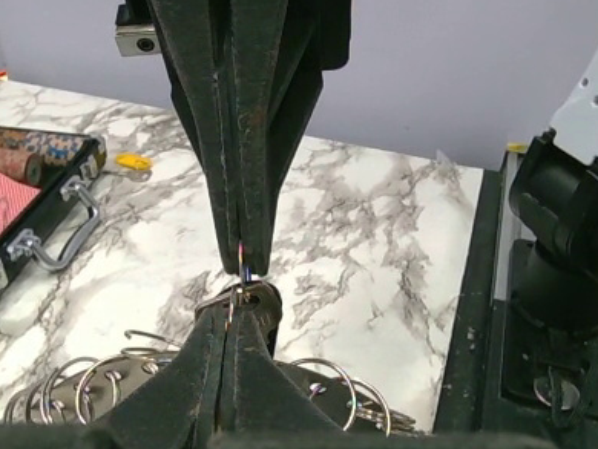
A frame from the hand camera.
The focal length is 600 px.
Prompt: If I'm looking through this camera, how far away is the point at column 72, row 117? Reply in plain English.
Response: From the viewpoint of this photo, the point at column 72, row 117 is 30.2 inches away.

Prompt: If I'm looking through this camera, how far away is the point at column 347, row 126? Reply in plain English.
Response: From the viewpoint of this photo, the point at column 347, row 126 is 31.0 inches away.

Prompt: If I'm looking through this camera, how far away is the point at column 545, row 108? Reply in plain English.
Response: From the viewpoint of this photo, the point at column 545, row 108 is 27.8 inches away.

